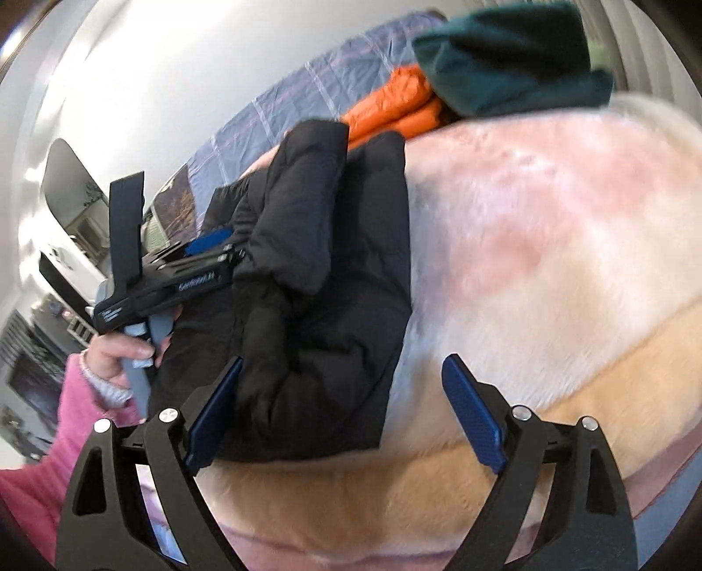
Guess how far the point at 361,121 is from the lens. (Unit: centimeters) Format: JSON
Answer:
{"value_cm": 35.7}
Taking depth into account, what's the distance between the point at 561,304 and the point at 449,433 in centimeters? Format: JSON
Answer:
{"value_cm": 8.0}
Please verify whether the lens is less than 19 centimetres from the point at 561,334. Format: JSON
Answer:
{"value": true}
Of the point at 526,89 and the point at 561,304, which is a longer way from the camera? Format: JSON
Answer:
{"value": "point at 526,89"}
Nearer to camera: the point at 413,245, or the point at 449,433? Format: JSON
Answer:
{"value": "point at 449,433"}
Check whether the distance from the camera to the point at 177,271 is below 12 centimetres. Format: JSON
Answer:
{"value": false}
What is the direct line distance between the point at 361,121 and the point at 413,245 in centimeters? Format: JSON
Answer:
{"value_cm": 27.9}
